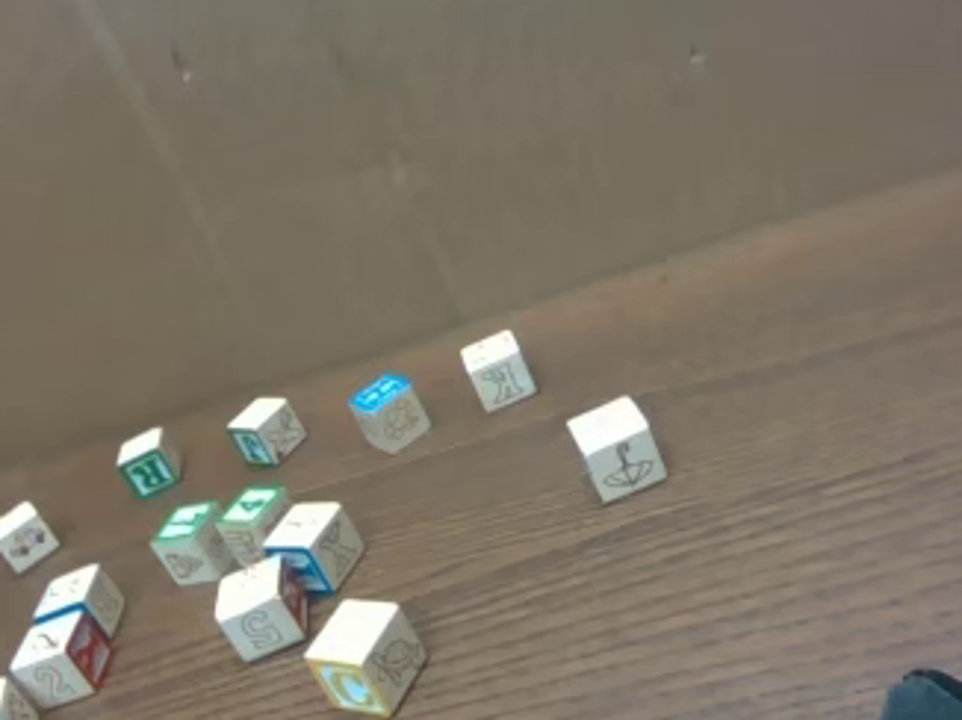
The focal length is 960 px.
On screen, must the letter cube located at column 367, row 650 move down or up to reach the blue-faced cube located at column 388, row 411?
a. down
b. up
b

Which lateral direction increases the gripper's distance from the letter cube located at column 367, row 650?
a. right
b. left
a

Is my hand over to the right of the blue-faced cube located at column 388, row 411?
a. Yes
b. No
a

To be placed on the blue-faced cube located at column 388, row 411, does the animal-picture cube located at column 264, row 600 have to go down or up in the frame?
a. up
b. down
a

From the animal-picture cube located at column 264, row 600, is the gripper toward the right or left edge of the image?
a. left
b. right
b

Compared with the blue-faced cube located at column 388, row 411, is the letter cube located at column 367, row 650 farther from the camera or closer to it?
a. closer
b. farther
a

